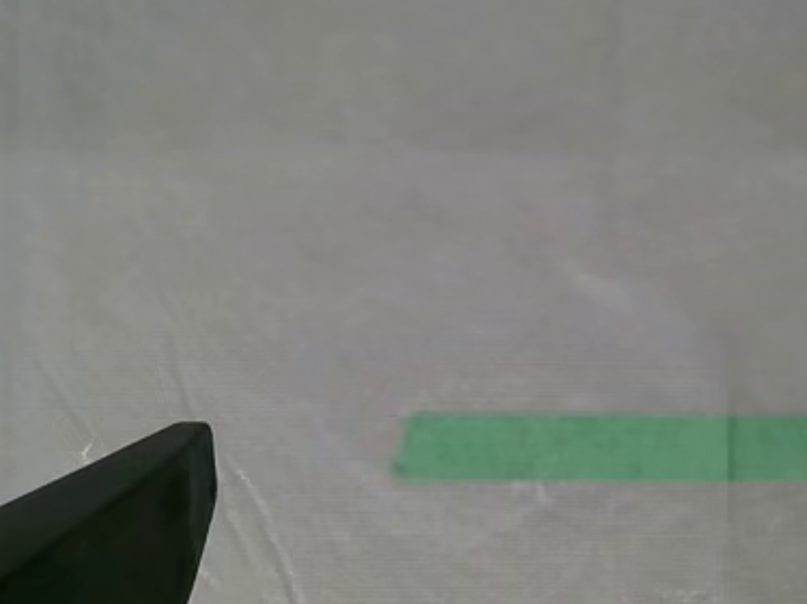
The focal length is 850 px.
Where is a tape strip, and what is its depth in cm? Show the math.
Position in the image: (476, 448)
Endpoints: (696, 415), (696, 480)
Span in the image = 480 − 415 = 65 px
True span ≈ 1.9 cm
Distance from the camera = focal length × true span / span in the image = 850 × 1.9 / 65 = 24.8 cm
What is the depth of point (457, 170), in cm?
24.2
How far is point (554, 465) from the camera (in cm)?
24.1
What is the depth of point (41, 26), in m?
0.243
